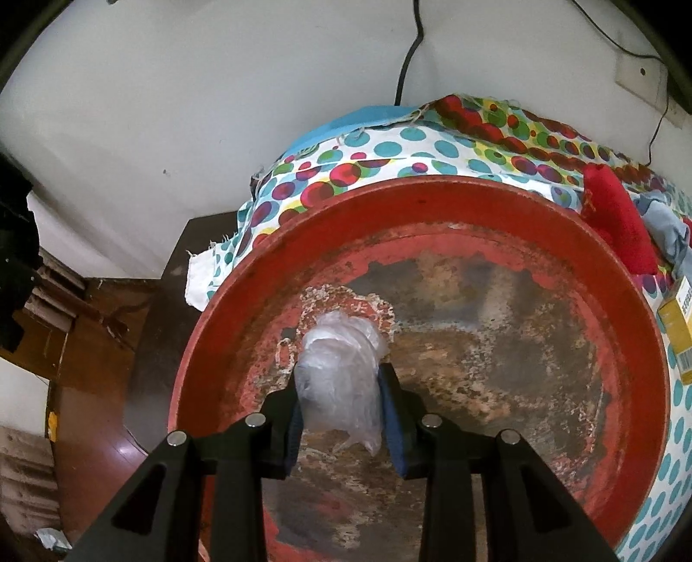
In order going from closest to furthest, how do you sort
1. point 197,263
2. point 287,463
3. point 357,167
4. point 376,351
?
point 287,463 → point 376,351 → point 357,167 → point 197,263

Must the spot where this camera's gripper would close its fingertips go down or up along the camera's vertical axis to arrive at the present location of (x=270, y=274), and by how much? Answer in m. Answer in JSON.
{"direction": "up", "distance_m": 0.051}

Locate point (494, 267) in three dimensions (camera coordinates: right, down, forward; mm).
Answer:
(106, -21, 162)

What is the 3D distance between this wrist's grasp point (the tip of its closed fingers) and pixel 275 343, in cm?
6.5

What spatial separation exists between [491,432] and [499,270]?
10.7cm

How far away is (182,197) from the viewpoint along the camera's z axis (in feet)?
1.548

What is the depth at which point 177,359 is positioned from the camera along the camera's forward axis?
0.372 metres

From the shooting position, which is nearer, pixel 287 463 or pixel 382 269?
pixel 287 463

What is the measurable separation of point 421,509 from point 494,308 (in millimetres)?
131

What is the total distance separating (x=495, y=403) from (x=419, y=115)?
246 mm

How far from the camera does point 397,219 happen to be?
185 mm

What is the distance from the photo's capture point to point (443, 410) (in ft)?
0.438

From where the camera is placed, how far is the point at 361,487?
125 millimetres

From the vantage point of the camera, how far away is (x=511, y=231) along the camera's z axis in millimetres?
163

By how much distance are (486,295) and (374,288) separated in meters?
0.076

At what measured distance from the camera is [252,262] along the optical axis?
0.538 ft

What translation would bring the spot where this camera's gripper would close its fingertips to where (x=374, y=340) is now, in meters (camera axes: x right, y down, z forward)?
(0.016, -0.015, -0.005)

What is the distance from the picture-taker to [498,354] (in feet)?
0.453

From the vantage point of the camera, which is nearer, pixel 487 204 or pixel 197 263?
pixel 487 204

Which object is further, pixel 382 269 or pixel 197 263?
pixel 197 263

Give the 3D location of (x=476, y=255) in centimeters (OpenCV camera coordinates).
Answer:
(9.5, -3.0, 16.8)

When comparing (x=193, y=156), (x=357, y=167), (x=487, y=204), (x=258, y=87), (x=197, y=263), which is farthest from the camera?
(x=197, y=263)

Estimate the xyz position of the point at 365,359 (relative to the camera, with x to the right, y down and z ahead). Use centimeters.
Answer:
(1.0, 2.6, 11.1)

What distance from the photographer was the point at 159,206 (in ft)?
1.672

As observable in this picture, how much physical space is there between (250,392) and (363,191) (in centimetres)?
15.6

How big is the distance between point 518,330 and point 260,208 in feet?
0.749

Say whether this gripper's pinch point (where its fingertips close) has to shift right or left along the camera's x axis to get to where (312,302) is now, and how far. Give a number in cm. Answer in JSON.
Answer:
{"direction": "left", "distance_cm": 2.0}
